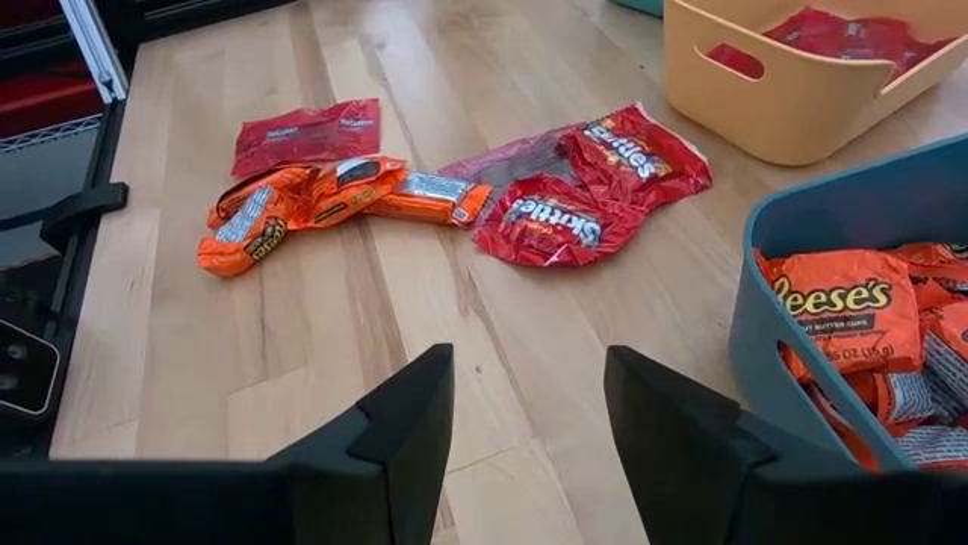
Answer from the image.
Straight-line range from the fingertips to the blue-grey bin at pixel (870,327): 0.15 m.
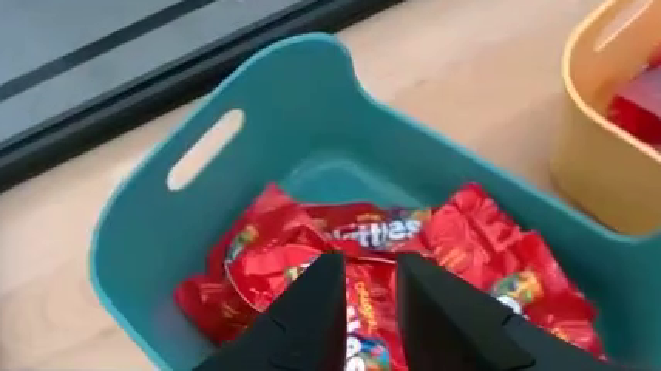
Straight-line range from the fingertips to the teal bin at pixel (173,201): 0.13 m.
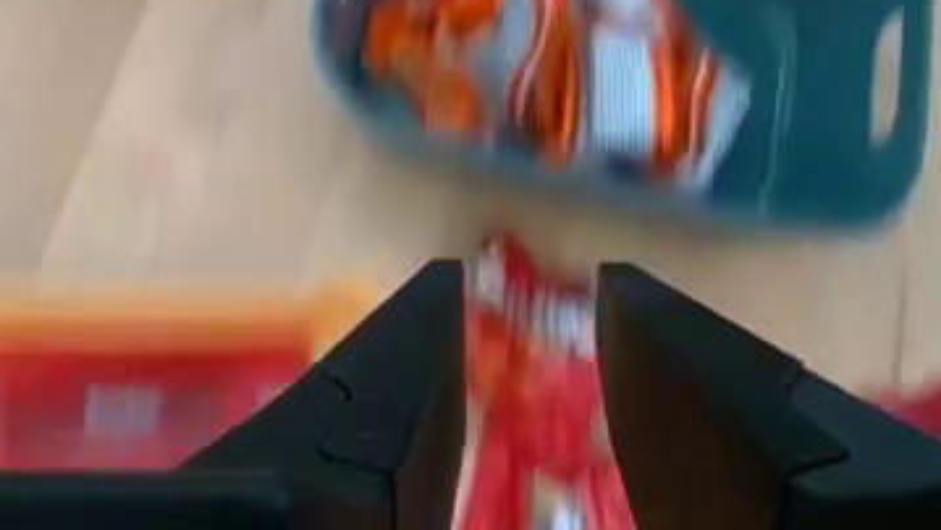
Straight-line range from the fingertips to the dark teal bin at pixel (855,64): 0.27 m.
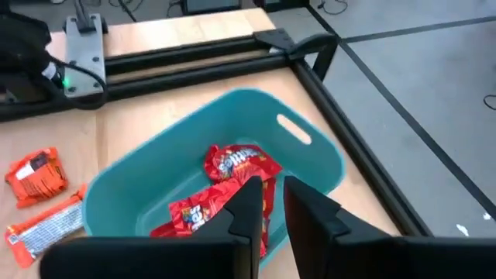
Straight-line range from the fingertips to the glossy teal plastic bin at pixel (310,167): 0.17 m.
